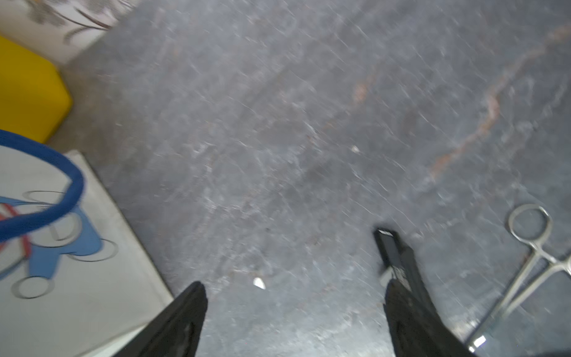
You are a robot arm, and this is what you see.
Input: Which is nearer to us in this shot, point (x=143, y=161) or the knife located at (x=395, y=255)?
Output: the knife located at (x=395, y=255)
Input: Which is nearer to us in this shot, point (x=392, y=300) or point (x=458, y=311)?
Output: point (x=392, y=300)
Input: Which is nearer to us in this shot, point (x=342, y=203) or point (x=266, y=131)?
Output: point (x=342, y=203)
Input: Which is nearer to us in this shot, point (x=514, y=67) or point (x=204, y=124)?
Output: point (x=514, y=67)
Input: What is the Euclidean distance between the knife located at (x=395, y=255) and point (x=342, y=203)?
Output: ~0.061 m
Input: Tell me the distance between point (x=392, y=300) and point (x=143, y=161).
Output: ~0.343 m
